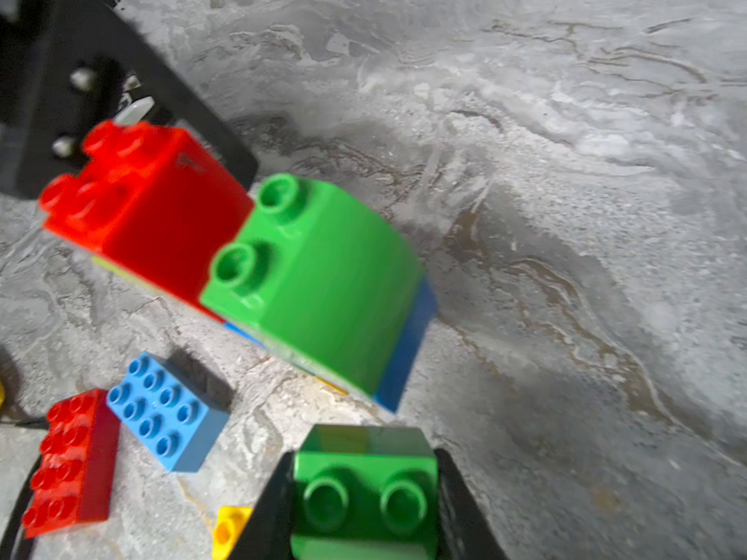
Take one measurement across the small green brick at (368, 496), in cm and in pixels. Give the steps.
Real size ≈ 3.0 cm
Opposite edges: (297, 495), (436, 498)
Size in the image = √((436 − 297)² + (498 − 495)²) = 139 px
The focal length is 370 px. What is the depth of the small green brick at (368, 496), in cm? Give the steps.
Distance from the camera = focal length × real size ÷ size in the image = 370 × 3.0 ÷ 139 = 8.0 cm
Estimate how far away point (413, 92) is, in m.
0.270
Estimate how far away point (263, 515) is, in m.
0.073
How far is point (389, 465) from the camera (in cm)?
8.2
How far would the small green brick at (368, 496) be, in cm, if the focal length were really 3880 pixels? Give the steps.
Distance from the camera = focal length × real size ÷ size in the image = 3880 × 3.0 ÷ 139 = 83.7 cm
